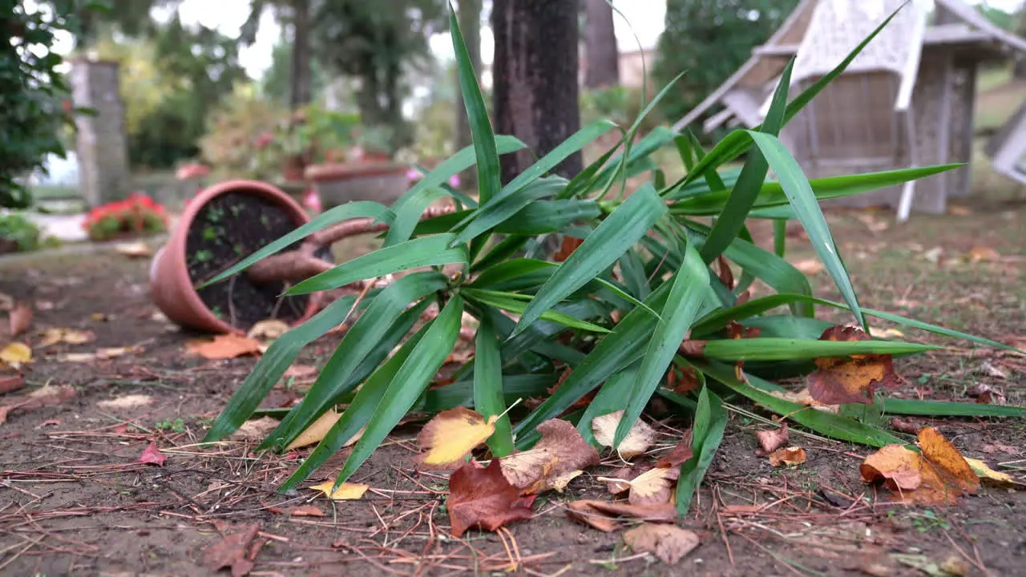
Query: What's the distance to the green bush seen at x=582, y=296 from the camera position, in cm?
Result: Approximately 141.9 cm.
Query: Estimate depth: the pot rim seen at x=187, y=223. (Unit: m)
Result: Its depth is about 1.960 m.
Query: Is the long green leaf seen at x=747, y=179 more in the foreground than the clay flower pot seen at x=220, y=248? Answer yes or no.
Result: yes
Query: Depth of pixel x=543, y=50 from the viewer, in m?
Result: 1.990 m or so.
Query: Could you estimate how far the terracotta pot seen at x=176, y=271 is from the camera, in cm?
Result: Roughly 192.0 cm.
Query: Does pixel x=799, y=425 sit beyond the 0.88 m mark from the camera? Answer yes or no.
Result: yes
